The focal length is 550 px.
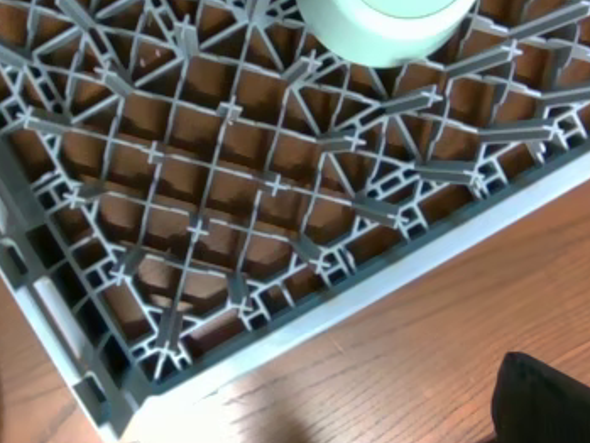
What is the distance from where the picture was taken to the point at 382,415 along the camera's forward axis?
1.465 ft

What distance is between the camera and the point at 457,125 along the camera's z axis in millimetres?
412

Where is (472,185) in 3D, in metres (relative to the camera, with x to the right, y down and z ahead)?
(0.127, -0.027, 0.420)

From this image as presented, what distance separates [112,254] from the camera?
386 mm

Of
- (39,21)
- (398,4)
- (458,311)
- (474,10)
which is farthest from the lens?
(458,311)

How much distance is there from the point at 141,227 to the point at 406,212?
0.195 meters

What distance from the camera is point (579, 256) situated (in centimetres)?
45.6

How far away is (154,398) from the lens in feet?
1.283

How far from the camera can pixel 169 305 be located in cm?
40.6

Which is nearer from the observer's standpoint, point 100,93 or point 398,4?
point 398,4

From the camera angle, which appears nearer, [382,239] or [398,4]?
[398,4]

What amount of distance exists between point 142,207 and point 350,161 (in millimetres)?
156

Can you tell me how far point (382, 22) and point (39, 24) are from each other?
237mm

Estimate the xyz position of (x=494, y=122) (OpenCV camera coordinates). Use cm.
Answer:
(14.4, -7.3, 42.3)

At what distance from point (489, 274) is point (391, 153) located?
0.124 meters

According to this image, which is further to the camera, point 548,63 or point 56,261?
point 548,63

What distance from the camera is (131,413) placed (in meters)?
0.351

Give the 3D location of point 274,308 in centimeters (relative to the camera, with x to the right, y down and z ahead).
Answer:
(-1.6, 6.5, 41.5)

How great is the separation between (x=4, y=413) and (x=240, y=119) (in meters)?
0.290

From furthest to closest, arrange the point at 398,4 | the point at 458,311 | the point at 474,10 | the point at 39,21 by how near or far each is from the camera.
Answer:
the point at 458,311 > the point at 474,10 > the point at 39,21 > the point at 398,4

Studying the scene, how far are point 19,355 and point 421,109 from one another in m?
0.345

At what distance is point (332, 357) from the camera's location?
43.5cm

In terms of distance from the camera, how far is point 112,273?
38.6 centimetres
